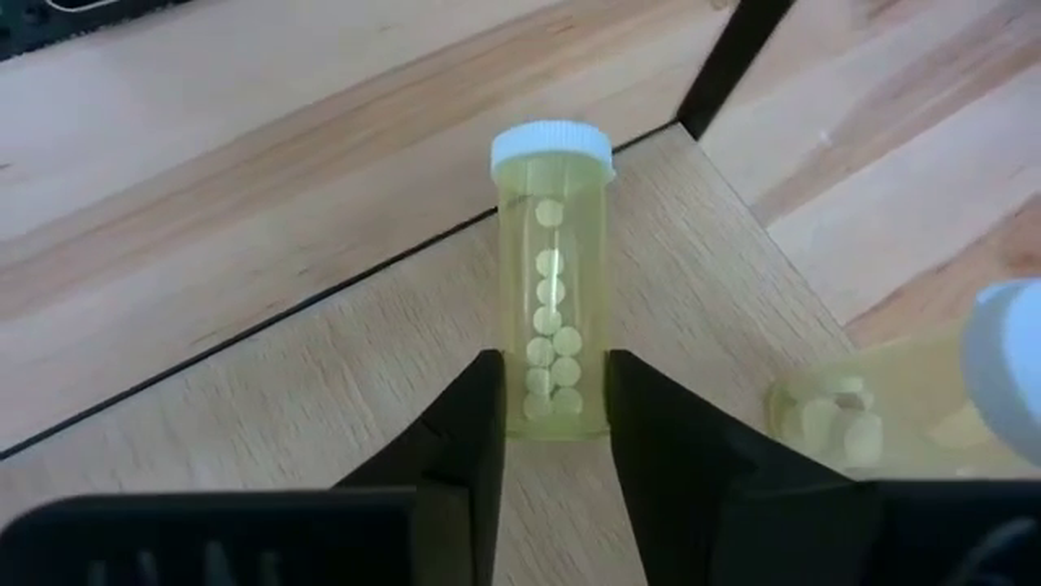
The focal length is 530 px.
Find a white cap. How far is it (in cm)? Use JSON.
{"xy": [1002, 327], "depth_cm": 6.7}
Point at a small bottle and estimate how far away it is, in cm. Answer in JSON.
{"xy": [919, 409], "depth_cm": 8.5}
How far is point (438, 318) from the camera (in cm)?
12.3
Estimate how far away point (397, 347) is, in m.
0.120
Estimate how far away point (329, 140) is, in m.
0.186
